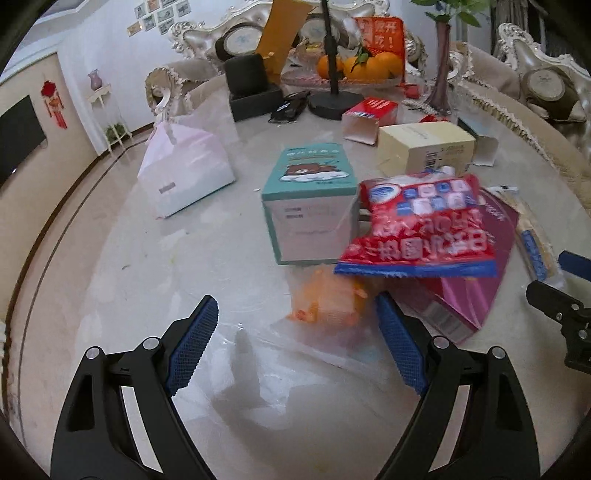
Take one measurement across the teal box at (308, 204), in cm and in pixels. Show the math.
Actual size: about 4.4 cm
Opposite edges: (263, 208), (357, 200)
Size in pixels = sqrt((357 - 263)^2 + (208 - 200)^2) = 94 px
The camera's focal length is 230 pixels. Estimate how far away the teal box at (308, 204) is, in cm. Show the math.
Distance = focal length * actual size / size in pixels = 230 * 4.4 / 94 = 10.8 cm
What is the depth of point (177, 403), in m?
0.10
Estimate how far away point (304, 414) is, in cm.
9.0
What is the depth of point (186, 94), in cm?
100.2
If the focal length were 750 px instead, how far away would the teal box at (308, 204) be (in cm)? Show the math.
Distance = focal length * actual size / size in pixels = 750 * 4.4 / 94 = 35.1 cm
